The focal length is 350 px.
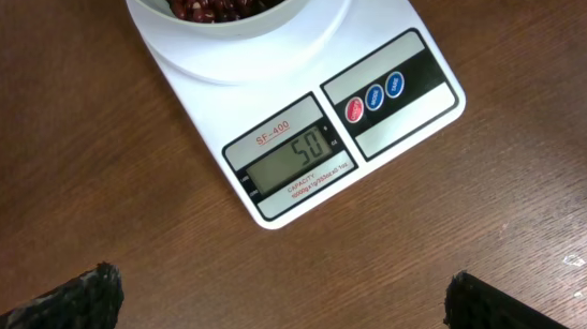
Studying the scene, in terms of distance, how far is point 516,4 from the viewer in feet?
0.75

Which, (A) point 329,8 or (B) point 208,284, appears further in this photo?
(B) point 208,284

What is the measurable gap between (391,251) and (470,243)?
5.1cm

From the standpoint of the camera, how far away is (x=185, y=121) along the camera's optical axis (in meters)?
0.24

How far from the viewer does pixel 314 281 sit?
0.757 ft

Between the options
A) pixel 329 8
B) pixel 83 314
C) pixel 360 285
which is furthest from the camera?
pixel 360 285

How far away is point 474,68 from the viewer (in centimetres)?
22.8

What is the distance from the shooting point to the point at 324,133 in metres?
0.21

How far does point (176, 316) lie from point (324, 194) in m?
0.13

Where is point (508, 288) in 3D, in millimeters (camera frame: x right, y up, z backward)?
(137, -79, -220)

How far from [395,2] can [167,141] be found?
0.17 meters

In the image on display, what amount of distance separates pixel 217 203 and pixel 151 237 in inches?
2.07

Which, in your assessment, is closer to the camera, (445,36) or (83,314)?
(83,314)

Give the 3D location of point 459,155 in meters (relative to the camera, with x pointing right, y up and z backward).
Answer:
(0.108, 0.006, -0.226)

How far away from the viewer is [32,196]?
0.820ft

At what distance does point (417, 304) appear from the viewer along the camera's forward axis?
0.22 m

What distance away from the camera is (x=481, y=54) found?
0.23m

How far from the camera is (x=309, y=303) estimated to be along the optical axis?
0.756ft

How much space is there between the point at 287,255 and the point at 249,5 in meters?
0.16

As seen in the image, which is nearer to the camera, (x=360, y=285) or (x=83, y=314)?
(x=83, y=314)

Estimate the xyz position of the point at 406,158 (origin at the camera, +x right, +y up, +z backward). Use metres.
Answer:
(0.074, 0.004, -0.229)

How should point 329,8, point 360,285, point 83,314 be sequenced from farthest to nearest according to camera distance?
1. point 360,285
2. point 329,8
3. point 83,314

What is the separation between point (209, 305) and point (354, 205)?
0.393ft
